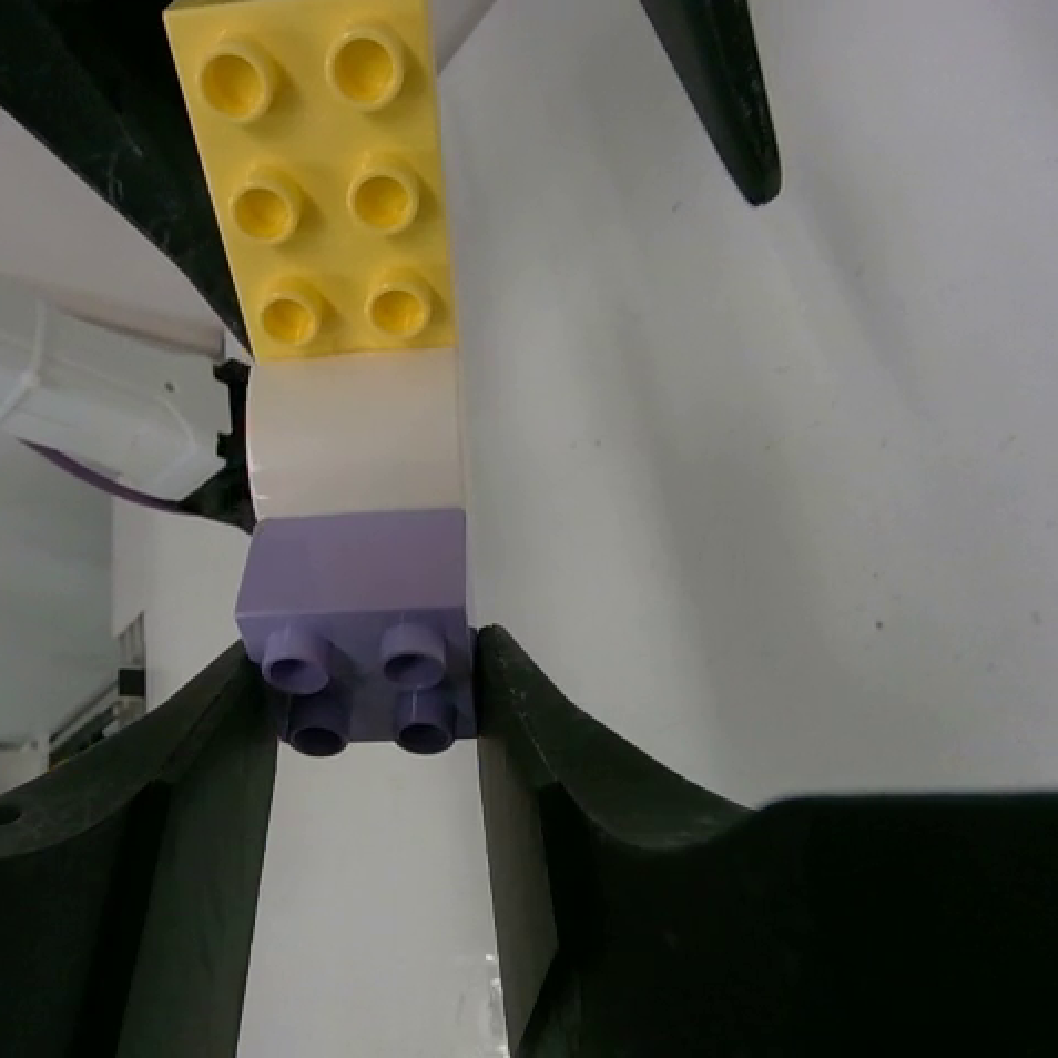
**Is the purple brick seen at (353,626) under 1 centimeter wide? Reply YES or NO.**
NO

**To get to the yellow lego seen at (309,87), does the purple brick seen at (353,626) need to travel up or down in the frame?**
up

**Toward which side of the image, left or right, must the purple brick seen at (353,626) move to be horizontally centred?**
right

